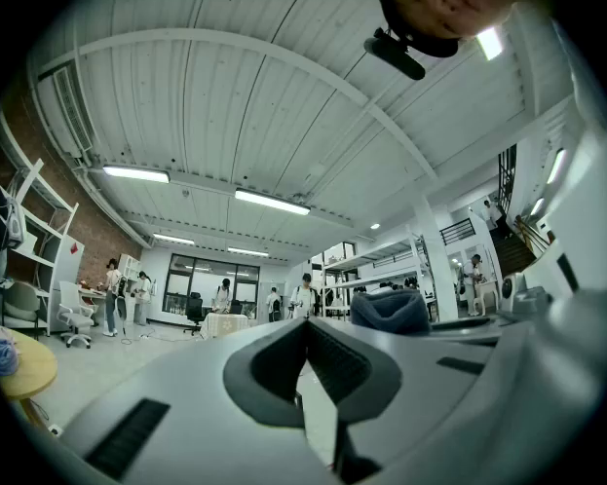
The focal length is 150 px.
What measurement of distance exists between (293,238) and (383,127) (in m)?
3.409

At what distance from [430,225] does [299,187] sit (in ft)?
7.220

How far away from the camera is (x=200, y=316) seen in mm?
3715

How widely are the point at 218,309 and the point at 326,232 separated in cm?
336.7

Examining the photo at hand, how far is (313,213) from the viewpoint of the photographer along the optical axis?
9.253ft

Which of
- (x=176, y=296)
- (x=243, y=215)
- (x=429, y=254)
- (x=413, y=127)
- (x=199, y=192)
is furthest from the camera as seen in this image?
(x=176, y=296)

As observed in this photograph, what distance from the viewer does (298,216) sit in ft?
10.572

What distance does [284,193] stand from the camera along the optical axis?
2.515 meters

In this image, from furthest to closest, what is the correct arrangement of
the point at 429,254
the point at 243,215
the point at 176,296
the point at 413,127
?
the point at 176,296 > the point at 243,215 > the point at 429,254 > the point at 413,127

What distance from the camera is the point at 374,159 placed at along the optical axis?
1813 millimetres

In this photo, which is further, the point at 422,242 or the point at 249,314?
the point at 249,314

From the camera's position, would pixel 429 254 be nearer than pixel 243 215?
Yes

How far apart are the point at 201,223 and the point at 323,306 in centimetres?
360.8

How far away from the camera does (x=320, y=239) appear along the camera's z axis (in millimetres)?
4353

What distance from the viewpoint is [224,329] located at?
2359 millimetres

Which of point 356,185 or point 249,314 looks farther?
point 249,314

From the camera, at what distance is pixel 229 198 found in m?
2.568

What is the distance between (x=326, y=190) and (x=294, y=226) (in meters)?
1.423

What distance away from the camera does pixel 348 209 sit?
116.96 inches

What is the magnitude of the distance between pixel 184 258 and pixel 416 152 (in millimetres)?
6456

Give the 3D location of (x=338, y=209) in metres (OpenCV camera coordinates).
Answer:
(0.732, -0.684, 2.986)

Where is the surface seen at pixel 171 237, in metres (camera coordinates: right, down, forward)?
(-3.569, -0.158, 3.209)

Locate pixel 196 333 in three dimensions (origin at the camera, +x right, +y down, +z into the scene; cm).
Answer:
(-317.0, 268.8, 334.5)
